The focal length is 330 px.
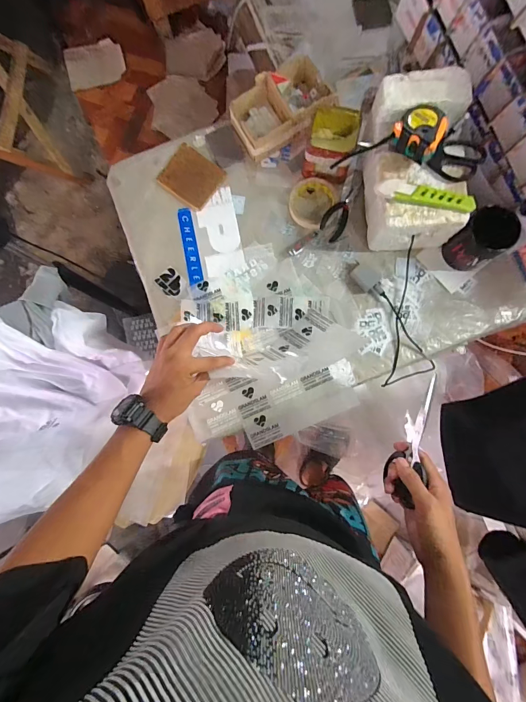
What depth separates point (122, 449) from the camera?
38.5cm

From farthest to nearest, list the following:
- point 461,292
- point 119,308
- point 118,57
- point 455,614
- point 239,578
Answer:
1. point 118,57
2. point 119,308
3. point 461,292
4. point 455,614
5. point 239,578

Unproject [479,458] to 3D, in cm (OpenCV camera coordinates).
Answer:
(34.2, 17.0, 52.3)

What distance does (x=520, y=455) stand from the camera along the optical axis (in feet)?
1.640

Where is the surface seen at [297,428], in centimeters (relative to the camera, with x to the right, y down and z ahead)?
(6.4, 14.5, 61.9)

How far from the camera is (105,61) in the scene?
150.8cm

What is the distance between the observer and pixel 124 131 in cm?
150.9

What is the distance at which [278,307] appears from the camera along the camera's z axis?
0.637 metres

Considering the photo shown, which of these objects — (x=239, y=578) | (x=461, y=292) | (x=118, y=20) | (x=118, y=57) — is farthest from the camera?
(x=118, y=20)

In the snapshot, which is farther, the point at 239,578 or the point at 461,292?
the point at 461,292

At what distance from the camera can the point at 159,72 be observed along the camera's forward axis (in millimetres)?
1550

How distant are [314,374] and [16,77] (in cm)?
169.9

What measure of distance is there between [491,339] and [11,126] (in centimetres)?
211.3

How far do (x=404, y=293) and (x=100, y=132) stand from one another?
1.588 meters

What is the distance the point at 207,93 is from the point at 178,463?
1622 mm

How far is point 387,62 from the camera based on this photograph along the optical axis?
2.232 ft

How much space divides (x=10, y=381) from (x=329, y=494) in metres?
0.720

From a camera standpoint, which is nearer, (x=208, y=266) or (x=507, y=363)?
(x=208, y=266)

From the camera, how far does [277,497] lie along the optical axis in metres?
0.555

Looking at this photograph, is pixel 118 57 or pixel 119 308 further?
pixel 118 57

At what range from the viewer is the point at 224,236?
66.5 cm

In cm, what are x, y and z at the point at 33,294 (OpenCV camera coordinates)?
(-46.7, -11.4, 67.5)

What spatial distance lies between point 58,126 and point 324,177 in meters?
1.449
